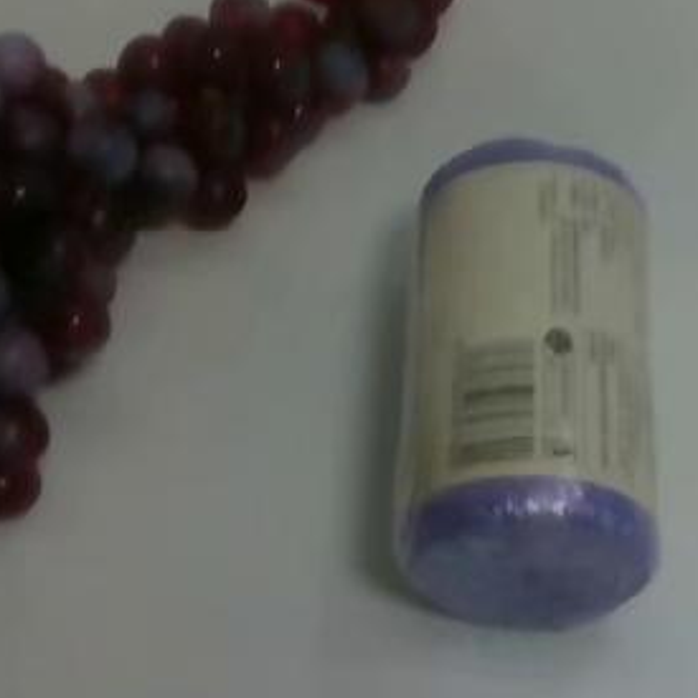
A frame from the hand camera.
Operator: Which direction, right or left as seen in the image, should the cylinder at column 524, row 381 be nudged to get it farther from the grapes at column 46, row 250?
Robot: Right
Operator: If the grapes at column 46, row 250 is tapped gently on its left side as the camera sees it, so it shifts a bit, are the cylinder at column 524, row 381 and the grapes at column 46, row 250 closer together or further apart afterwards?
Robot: Closer together
